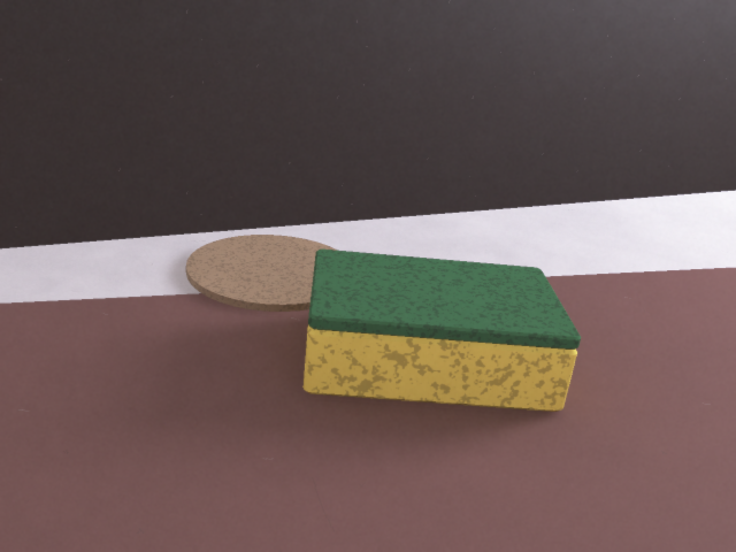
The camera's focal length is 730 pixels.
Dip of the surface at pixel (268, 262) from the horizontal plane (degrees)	0
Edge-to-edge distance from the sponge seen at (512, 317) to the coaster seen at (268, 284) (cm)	0.8
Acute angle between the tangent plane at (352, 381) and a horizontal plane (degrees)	90
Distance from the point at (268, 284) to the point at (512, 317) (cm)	13.8
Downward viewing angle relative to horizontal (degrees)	24
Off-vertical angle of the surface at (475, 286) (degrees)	90
